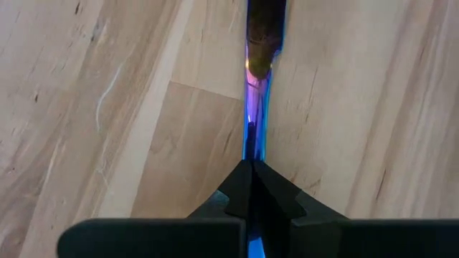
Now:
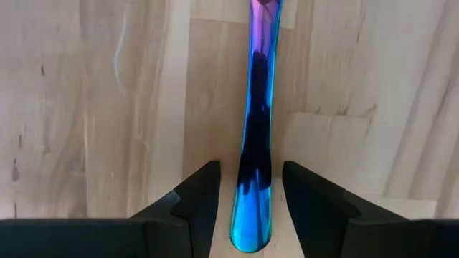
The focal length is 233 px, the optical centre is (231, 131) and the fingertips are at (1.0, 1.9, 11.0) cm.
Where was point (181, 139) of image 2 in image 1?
[138, 179]
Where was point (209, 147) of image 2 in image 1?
[162, 192]
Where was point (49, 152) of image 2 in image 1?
[13, 170]
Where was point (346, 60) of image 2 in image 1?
[296, 135]
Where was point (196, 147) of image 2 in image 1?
[150, 189]
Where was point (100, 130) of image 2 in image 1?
[66, 158]
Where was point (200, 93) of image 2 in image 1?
[164, 141]
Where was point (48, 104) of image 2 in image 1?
[29, 127]
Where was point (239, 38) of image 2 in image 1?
[206, 103]
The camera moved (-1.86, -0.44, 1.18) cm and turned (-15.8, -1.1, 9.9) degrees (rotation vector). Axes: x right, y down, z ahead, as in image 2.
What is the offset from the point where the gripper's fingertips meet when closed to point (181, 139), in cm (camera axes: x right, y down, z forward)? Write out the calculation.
Same point in image 1: (138, 179)
Lens distortion: small
Without the rotation = (138, 179) rotated by (15.8, 1.1, -9.9) degrees = (149, 129)
Disparity in x = 149 − 181 = -32 px
Pixels from centre = 149 − 231 = -82 px
Depth = (focal length × move right − pixels from centre × move ahead) / disparity = (233 × (-1.86) − (-82) × 1.18) / (-32) = (-433.38 − (-96.76)) / (-32) = -336.62 / (-32) = 10.5 cm
Right of the camera = (x − centre x) × depth / focal length = (181 − 231) × 10.5 / 233 = -2.3 cm
Down from the camera = (y − centre y) × depth / focal length = (139 − 131) × 10.5 / 233 = 0.4 cm
From the fingertips = (right, down, depth) − fingertips = (-2.3, 0.4, 10.5) − (1.0, 1.9, 11.0) = (-3.3, -1.5, -0.5) cm
Would closing now pinch that exact spot? maybe
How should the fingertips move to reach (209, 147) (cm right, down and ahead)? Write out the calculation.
Same point in image 1: (162, 192)
Lens distortion: small
Without the rotation = (162, 192) rotated by (15.8, 1.1, -9.9) degrees = (175, 137)
Disparity in x = 175 − 209 = -34 px
Pixels from centre = 175 − 231 = -56 px
Depth = (focal length × move right − pixels from centre × move ahead) / disparity = (233 × (-1.86) − (-56) × 1.18) / (-34) = (-433.38 − (-66.08)) / (-34) = -367.3 / (-34) = 10.8 cm
Right of the camera = (x − centre x) × depth / focal length = (209 − 231) × 10.8 / 233 = -1.0 cm
Down from the camera = (y − centre y) × depth / focal length = (147 − 131) × 10.8 / 233 = 0.7 cm
From the fingertips = (right, down, depth) − fingertips = (-1.0, 0.7, 10.8) − (1.0, 1.9, 11.0) = (-2.0, -1.2, -0.2) cm
Would closing now pinch that exact spot? maybe
